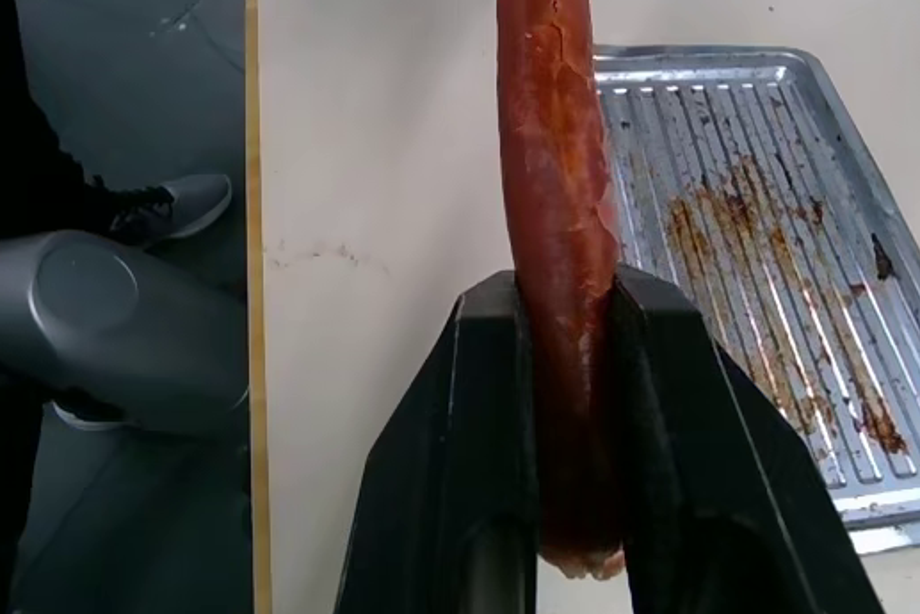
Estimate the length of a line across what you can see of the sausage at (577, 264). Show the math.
Real size ≈ 1.2 cm
Edge pixels: (516, 271), (615, 260)
Apparent size = sqrt((615 - 516)^2 + (271 - 260)^2) = 100 px
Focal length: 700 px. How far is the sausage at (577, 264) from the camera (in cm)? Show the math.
Distance = focal length * real size / apparent size = 700 * 1.2 / 100 = 8.4 cm
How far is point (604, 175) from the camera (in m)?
0.10
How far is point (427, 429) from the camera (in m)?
0.07
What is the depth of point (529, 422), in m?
0.07
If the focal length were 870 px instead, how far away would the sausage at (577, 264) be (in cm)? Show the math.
Distance = focal length * real size / apparent size = 870 * 1.2 / 100 = 10.4 cm
